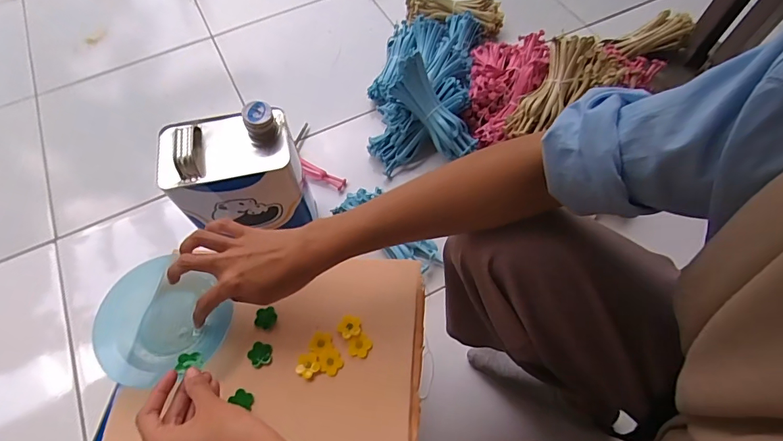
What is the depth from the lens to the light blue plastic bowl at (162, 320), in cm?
42.2
